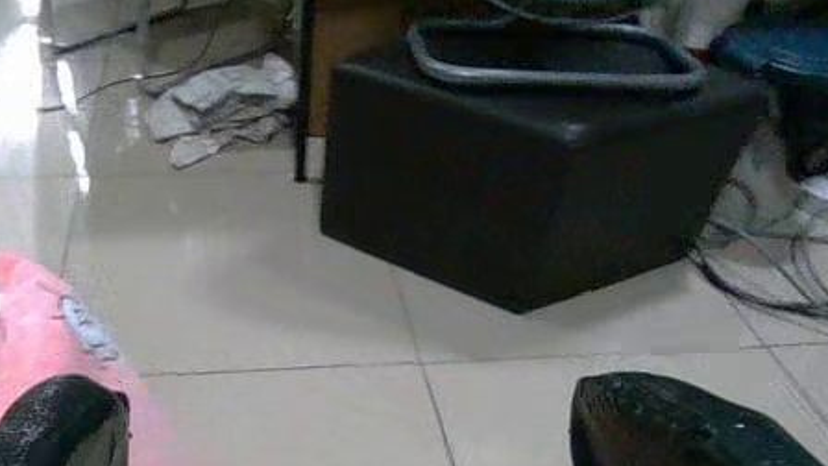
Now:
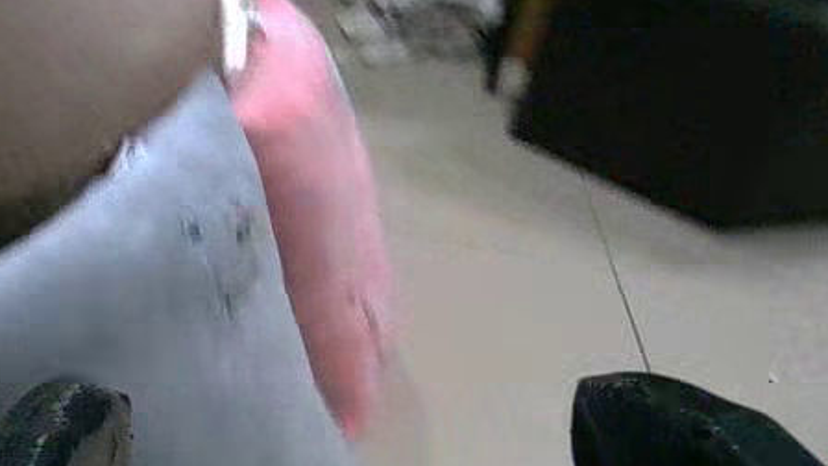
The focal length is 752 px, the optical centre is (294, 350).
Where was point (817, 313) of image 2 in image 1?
hidden
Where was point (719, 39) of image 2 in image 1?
[481, 149]
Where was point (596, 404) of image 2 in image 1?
on the gripper
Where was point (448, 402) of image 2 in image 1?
out of view
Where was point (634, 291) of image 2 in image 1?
[445, 395]
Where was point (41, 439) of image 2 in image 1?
on the gripper
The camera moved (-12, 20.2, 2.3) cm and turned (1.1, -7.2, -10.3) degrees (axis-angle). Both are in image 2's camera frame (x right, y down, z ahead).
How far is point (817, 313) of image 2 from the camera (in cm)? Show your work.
Same point in image 1: hidden, so can't triangulate
Depth by eye ~ 94.3 cm
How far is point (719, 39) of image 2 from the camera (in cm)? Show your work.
Same point in image 1: (481, 149)
Lens distortion: small
With the camera's turn undone = (481, 149) rotated by (-1.1, 7.2, 10.3) degrees = (617, 203)
Parallax in y = 203 - 39 = 164 px
Pixels from centre = 203 - 350 = -147 px
Depth = (focal length * move down - pixels from centre * move ahead) / parallax = (752 * 20.2 - (-147) * 2.3) / 164 = (15190.4 - (-338.1)) / 164 = 15528.5 / 164 = 94.7 cm
